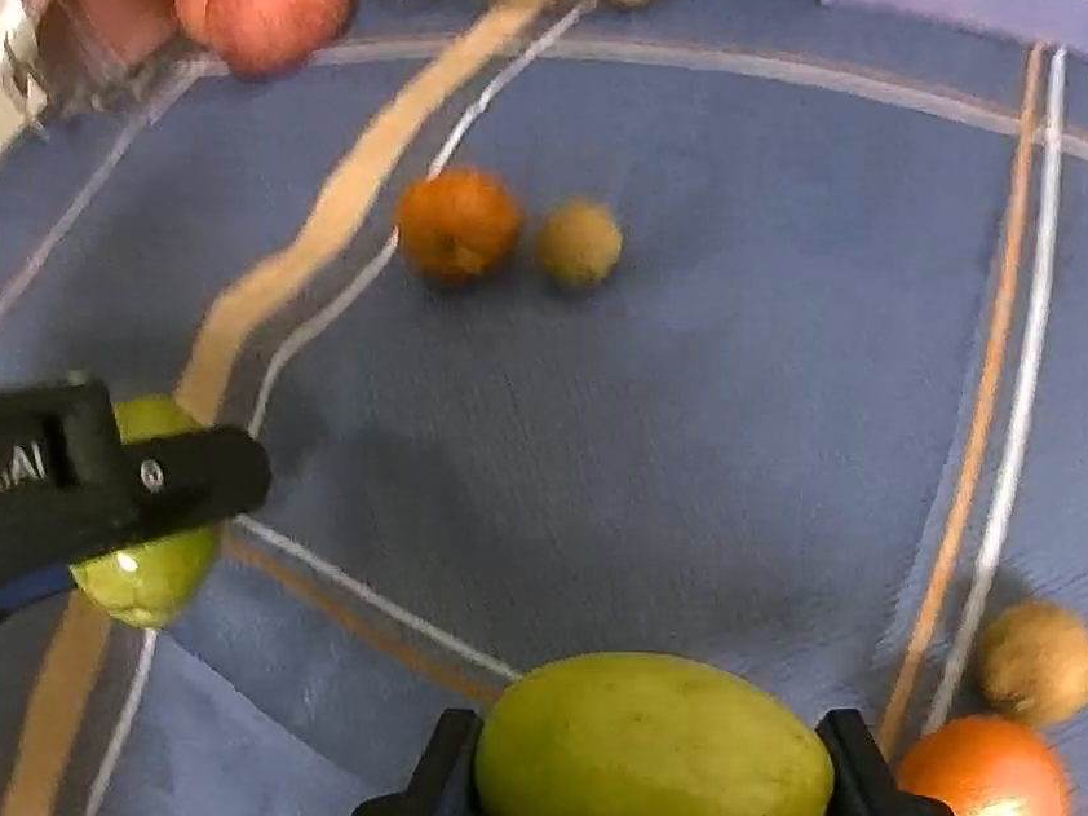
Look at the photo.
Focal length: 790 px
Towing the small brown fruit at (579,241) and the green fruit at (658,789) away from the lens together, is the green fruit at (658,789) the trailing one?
yes
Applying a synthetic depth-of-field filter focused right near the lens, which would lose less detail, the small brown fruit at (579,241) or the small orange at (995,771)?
the small orange
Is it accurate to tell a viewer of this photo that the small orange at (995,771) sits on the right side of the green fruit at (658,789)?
yes
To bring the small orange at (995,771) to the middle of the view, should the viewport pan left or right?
right
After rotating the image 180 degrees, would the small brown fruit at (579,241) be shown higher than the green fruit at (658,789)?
no
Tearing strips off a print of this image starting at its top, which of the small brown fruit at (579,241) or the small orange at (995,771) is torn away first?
the small brown fruit
